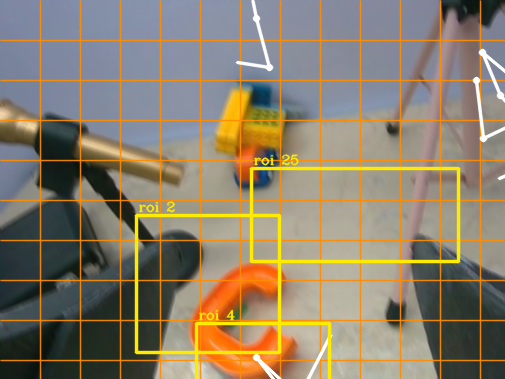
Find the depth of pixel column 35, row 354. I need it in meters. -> ~0.073 metres.
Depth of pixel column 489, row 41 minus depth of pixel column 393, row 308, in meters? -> ~0.203 metres.
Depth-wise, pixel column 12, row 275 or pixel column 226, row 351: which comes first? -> Pixel column 226, row 351.
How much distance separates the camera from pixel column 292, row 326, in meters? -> ~0.490 metres.
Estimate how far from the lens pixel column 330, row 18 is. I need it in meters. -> ~0.686 metres.
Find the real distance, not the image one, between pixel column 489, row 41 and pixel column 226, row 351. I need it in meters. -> ~0.589 metres.
